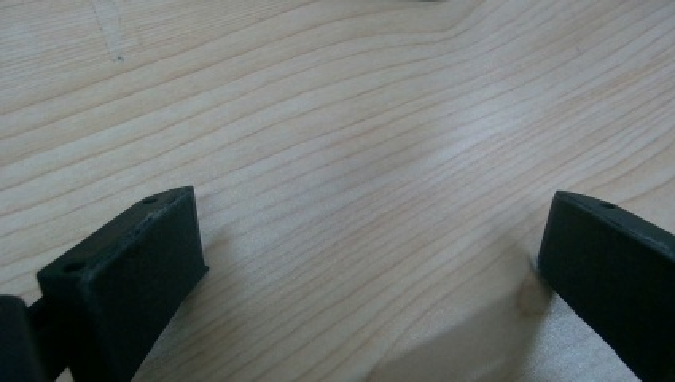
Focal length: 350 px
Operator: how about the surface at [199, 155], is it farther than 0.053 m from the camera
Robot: Yes
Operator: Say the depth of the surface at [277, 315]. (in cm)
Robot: Close to 9.1 cm.
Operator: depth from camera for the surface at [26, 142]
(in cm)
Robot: That's 11.0 cm.
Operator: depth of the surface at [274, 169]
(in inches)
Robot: It's about 4.3 in away.
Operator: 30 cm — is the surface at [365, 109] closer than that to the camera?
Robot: Yes
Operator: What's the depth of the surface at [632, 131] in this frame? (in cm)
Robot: Approximately 11.7 cm.
